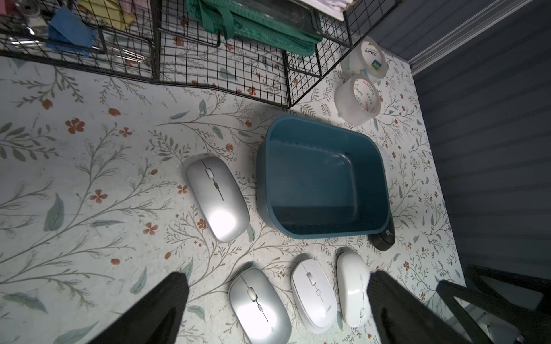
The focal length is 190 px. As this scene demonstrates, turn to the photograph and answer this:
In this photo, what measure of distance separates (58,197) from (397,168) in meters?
0.61

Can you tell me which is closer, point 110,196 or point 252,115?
point 110,196

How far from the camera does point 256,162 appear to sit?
1.021 ft

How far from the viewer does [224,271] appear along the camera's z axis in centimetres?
25.6

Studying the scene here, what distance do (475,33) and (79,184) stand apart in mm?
974

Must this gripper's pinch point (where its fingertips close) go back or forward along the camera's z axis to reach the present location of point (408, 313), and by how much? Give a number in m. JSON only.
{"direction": "back", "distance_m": 0.027}

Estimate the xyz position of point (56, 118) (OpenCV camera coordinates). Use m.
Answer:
(-0.237, -0.055, 0.209)

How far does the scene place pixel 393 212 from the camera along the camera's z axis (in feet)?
1.47

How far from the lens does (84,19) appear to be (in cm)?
23.8

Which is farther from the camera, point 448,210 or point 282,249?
point 448,210

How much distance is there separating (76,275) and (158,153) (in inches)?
5.54

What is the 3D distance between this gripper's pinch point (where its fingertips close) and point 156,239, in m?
0.20

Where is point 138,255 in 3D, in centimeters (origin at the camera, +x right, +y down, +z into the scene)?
(-15.4, 8.9, 21.7)

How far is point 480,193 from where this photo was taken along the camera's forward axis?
0.56 meters

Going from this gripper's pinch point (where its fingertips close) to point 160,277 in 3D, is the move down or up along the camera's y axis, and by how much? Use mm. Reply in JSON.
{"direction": "down", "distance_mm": 63}

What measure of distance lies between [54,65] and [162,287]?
0.955ft

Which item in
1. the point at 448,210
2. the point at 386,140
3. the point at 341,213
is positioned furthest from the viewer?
the point at 448,210

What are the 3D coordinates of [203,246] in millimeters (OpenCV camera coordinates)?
(-93, 91, 251)

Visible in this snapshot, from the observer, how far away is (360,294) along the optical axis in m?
0.32

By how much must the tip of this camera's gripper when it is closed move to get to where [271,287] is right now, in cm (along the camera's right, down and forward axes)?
(-0.5, 9.5, 16.5)

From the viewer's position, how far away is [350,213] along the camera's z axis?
37.8cm

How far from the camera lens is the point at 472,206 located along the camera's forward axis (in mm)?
579

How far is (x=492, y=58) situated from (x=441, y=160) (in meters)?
0.29

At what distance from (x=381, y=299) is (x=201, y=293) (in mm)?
224

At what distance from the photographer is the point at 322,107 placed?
413 millimetres

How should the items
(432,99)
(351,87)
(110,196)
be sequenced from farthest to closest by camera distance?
(432,99) > (351,87) > (110,196)

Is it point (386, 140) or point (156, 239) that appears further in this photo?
point (386, 140)
